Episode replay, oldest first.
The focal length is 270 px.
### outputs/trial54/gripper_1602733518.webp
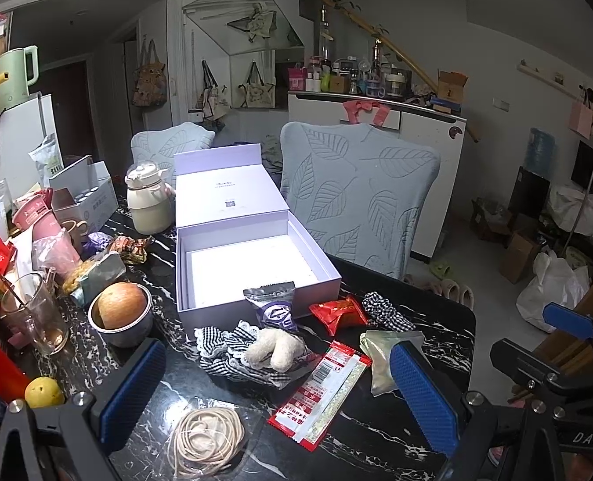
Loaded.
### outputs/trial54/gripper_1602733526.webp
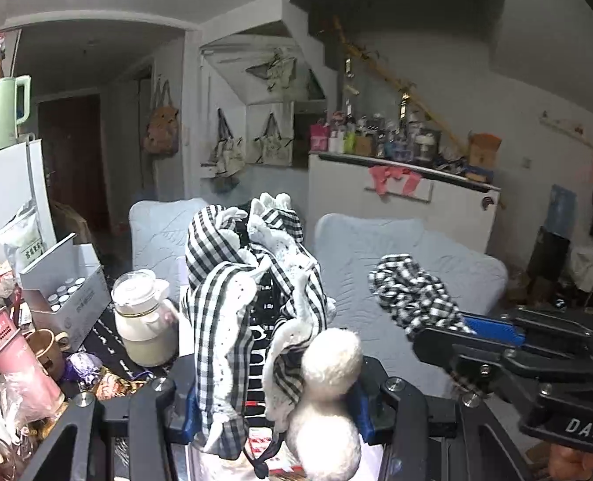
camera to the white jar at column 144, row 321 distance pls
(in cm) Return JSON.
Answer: {"value_cm": 34.9}
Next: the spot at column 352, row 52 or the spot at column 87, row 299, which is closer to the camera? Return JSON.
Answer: {"value": "spot at column 87, row 299"}
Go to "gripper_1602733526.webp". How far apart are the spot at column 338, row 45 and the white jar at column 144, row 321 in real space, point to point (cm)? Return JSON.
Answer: {"value_cm": 214.3}
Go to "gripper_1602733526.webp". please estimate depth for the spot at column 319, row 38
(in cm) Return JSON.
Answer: {"value_cm": 145.2}
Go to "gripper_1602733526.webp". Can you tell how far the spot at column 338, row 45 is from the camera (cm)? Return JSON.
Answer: {"value_cm": 163.9}
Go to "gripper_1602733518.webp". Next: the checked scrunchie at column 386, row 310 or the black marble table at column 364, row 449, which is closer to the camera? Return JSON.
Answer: {"value": "black marble table"}
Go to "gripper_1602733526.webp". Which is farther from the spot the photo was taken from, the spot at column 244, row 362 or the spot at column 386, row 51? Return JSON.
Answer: {"value": "spot at column 386, row 51"}
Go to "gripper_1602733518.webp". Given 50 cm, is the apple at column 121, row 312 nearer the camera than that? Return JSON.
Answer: {"value": true}
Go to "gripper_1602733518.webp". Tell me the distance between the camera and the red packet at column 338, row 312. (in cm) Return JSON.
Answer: {"value_cm": 34.3}
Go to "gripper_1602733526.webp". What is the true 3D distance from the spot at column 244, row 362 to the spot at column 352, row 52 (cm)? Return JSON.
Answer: {"value_cm": 213.3}
